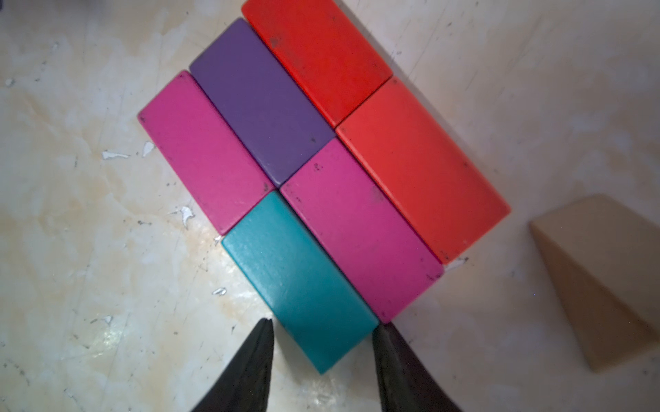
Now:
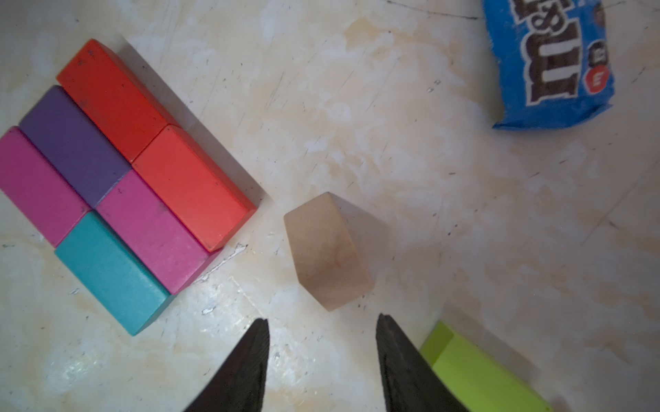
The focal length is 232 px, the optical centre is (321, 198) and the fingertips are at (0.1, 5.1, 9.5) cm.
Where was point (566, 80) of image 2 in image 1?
out of view
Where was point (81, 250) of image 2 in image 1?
[257, 244]
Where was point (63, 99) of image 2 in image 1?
[249, 35]
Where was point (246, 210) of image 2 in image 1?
[501, 210]
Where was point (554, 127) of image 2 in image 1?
out of view
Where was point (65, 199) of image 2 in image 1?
[242, 170]
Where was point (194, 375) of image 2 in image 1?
out of view
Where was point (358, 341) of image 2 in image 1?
out of view
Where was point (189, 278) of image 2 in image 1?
[408, 301]
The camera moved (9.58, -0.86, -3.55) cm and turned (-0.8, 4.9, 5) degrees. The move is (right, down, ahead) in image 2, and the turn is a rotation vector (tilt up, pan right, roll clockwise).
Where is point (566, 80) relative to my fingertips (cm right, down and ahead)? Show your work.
In image 1: out of view, so can't triangulate
Depth ≈ 11.4 cm
Right of the camera ≈ 12.1 cm
Down from the camera ≈ -5.4 cm
From the fingertips = (right, down, depth) - fingertips = (12.1, -5.4, 11.4) - (0.1, 5.1, 9.5) = (12.0, -10.5, 1.9) cm
Between the fingers? no
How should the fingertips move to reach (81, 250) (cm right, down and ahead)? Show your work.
In image 1: (257, 244)
Lens distortion: small
With the camera's turn undone = (257, 244) rotated by (0.8, -4.9, -5) degrees = (240, 248)
Shift in x = 240 - 81 = 159 px
Pixels from centre = 240 - 321 = -81 px
Depth = (focal length * move right - pixels from centre * move ahead) / shift = (232 * 9.58 - (-81) * (-3.55)) / 159 = (2222.56 - 287.55) / 159 = 1935.01 / 159 = 12.2 cm
Right of the camera = (x - centre x) * depth / focal length = (81 - 321) * 12.2 / 232 = -12.6 cm
Down from the camera = (y - centre y) * depth / focal length = (250 - 198) * 12.2 / 232 = 2.7 cm
From the fingertips = (right, down, depth) - fingertips = (-12.6, 2.7, 12.2) - (0.1, 5.1, 9.5) = (-12.7, -2.4, 2.7) cm
Between the fingers? no
